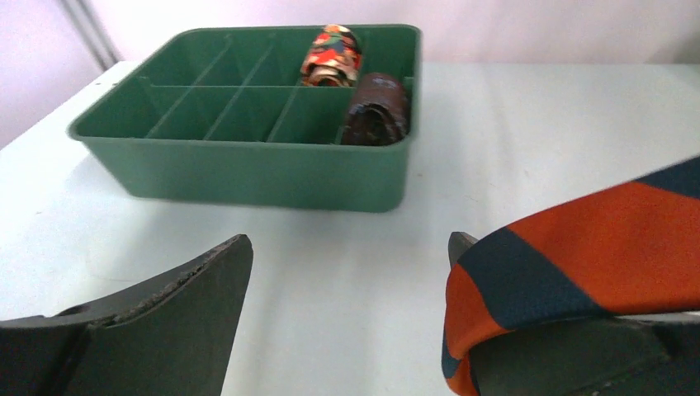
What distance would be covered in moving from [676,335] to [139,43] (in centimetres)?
73.9

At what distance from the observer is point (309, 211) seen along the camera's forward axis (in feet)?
1.092

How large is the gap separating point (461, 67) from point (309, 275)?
0.384m

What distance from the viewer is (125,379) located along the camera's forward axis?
0.220ft

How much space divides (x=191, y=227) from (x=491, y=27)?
46.0 centimetres

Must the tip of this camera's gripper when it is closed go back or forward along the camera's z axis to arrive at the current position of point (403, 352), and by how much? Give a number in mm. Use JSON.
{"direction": "forward", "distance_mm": 89}

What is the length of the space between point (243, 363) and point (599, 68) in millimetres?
555

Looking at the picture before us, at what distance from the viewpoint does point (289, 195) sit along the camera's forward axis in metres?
0.319

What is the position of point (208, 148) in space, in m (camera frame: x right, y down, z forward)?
(-0.115, -0.041, 0.282)

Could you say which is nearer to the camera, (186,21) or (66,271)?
(66,271)

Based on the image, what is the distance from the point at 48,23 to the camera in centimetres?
53.5

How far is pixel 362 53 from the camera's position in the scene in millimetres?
414

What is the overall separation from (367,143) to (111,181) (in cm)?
29.3

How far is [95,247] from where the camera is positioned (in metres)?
0.322

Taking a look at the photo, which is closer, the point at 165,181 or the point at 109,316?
the point at 109,316

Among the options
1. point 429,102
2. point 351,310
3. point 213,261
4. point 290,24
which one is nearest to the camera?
point 213,261

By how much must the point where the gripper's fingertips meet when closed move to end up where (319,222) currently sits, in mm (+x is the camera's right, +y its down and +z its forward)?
(-28, 4, 174)

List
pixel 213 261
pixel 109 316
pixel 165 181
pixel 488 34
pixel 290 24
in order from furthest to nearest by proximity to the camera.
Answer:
pixel 290 24 → pixel 488 34 → pixel 165 181 → pixel 213 261 → pixel 109 316

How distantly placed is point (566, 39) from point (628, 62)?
97mm

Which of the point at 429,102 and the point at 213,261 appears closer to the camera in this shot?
the point at 213,261

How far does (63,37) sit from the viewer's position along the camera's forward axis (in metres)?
0.557

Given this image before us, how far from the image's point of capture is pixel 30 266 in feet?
1.027

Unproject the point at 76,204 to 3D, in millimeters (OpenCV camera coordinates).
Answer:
(-287, 6, 365)

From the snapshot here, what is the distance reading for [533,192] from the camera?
328 mm

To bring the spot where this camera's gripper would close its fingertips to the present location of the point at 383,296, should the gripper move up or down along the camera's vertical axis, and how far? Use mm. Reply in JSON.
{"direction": "down", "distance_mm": 56}

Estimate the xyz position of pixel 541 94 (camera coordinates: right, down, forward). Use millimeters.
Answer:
(236, -131, 441)

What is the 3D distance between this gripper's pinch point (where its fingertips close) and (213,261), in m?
0.057
